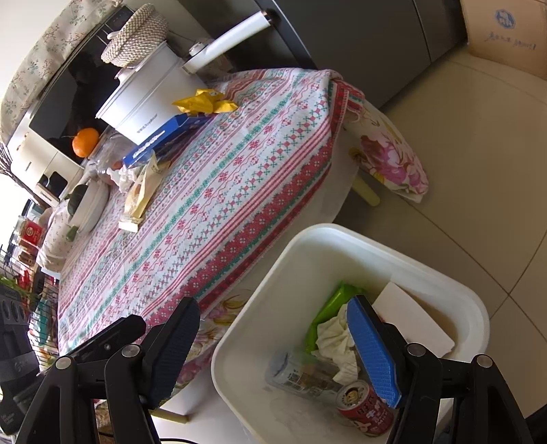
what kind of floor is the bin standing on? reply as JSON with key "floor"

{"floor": "tiled"}

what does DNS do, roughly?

turns domain names into IP addresses

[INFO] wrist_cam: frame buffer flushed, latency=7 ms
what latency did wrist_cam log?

The wrist_cam logged a latency of 7 ms.

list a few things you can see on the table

patterned cloth, orange fruit, white tub, blue box, yellow wrapper

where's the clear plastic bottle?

in the white bin

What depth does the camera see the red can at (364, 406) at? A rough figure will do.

23 cm.

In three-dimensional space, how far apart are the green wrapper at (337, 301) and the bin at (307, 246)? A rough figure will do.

12 cm.

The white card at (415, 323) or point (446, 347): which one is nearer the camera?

Point (446, 347).

